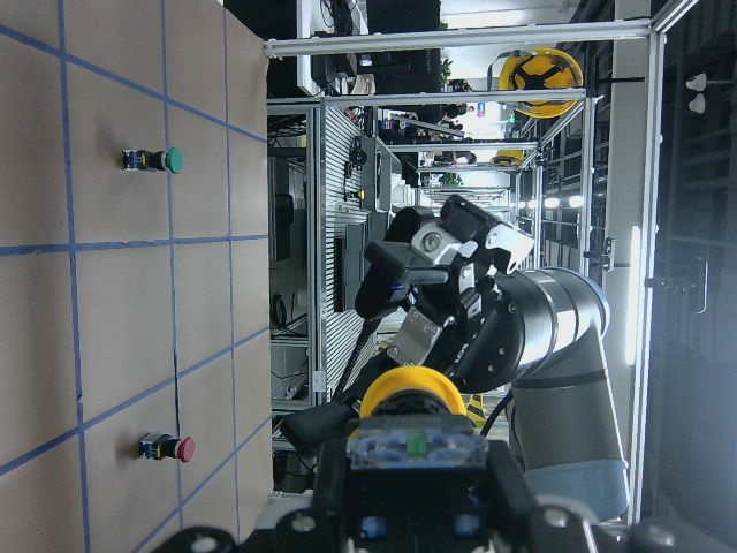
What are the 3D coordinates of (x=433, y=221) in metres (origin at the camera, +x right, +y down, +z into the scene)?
(0.037, -0.034, 0.333)

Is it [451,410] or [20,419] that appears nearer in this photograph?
[451,410]

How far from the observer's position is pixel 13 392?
0.604 metres

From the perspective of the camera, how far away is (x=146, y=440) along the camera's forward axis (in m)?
0.847

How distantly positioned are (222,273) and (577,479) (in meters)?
0.890

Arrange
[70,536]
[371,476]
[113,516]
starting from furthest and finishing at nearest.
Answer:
[113,516]
[70,536]
[371,476]

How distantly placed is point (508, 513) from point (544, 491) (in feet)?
0.996

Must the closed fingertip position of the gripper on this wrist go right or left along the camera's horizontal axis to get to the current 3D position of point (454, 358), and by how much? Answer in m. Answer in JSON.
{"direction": "right", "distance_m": 0.035}

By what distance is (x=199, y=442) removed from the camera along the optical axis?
1.047 m

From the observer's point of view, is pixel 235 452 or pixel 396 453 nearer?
pixel 396 453

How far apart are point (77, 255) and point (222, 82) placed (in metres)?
0.558

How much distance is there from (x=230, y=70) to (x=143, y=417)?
718mm

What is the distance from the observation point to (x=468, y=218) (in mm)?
321

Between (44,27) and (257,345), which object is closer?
(44,27)

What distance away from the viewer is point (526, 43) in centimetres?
114.4

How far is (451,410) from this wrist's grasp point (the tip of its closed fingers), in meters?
0.037

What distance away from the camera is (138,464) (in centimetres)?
84.9

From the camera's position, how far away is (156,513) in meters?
0.901

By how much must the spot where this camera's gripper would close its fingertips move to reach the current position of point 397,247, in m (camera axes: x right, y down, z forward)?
(0.004, -0.077, 0.177)

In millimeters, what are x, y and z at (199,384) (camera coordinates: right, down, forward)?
(-339, 212, 1039)

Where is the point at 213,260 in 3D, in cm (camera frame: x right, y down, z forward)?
(-32.5, -3.0, 108.4)

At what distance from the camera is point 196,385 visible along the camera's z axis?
1.023m

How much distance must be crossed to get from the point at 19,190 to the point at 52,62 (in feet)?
0.557

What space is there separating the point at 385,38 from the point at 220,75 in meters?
0.367

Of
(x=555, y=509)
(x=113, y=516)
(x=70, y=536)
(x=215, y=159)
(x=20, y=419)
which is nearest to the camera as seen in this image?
(x=555, y=509)

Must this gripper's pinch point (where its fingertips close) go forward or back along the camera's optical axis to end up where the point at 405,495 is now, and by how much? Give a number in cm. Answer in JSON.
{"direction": "back", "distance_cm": 2.8}

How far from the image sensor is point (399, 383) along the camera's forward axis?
0.638 ft
